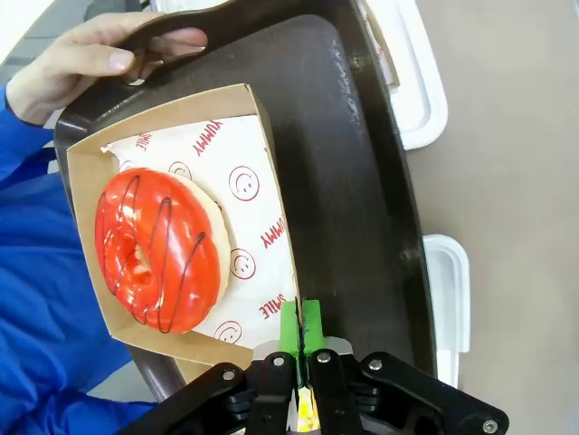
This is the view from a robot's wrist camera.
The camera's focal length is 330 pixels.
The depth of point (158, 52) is two hundred four millimetres.
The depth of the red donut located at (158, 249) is one hundred forty-seven millimetres.
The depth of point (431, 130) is three hundred thirty-four millimetres.
